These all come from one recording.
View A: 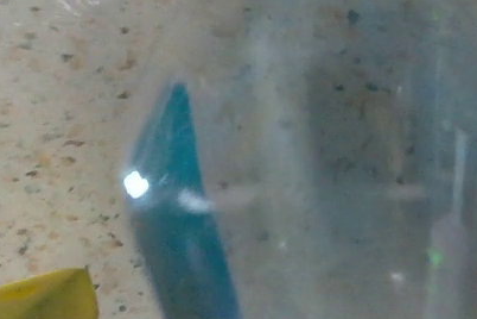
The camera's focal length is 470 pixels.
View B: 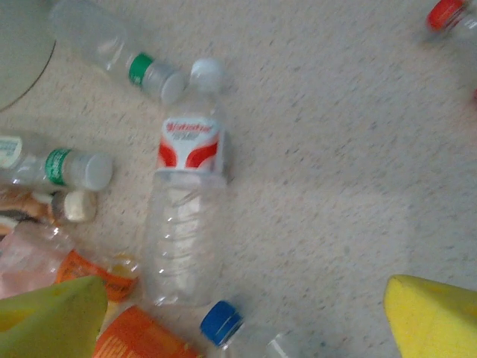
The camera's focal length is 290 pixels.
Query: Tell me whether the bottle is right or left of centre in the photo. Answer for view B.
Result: Left.
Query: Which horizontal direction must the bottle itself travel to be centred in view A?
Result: Left.
